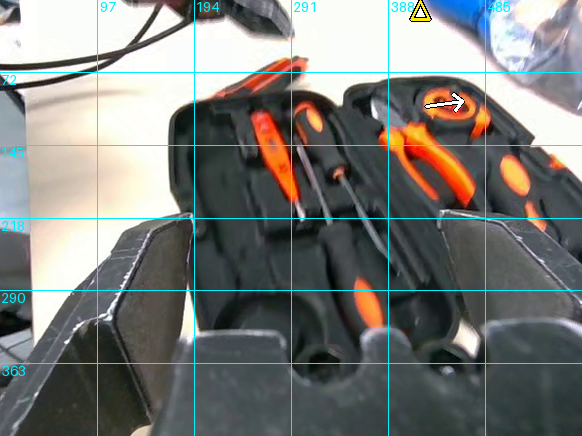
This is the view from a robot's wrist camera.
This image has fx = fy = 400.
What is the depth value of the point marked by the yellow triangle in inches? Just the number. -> 22.7
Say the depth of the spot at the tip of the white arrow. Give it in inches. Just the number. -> 13.9
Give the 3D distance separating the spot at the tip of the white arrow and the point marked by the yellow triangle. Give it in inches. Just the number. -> 11.9
